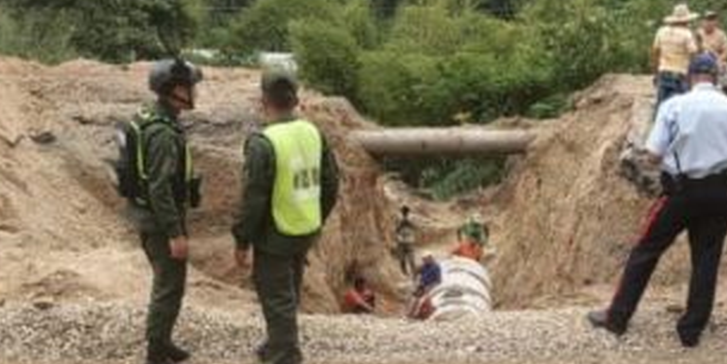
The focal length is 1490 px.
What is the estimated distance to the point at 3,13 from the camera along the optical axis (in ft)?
99.5

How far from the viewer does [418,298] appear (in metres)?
13.6

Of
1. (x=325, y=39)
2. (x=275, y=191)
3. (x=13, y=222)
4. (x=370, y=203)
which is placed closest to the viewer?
(x=275, y=191)

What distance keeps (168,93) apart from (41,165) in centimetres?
866

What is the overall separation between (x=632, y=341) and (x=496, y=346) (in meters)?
0.84

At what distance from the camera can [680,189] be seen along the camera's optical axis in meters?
8.67

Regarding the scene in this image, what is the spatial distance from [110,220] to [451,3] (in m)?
23.2

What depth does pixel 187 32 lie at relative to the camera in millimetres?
35566

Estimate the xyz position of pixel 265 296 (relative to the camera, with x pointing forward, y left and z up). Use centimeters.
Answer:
(807, 52, -62)

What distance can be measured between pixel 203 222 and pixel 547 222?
4603 mm

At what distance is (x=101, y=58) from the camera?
32554 millimetres

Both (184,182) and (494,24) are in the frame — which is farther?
(494,24)

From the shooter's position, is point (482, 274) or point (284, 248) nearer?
point (284, 248)

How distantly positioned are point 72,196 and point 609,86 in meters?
8.73

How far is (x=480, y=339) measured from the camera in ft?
29.5

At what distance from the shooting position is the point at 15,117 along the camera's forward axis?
17.5m

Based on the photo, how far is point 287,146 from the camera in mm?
8061

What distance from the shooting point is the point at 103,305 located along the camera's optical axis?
9.35m

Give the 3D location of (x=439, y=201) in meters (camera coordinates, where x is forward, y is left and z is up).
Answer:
(26.79, -1.38, -0.34)

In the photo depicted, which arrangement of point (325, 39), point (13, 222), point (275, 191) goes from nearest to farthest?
point (275, 191)
point (13, 222)
point (325, 39)

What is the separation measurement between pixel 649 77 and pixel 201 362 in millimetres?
14859

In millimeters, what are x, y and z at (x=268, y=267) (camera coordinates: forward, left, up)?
(8135, 515, -468)

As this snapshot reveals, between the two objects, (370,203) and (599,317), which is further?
(370,203)
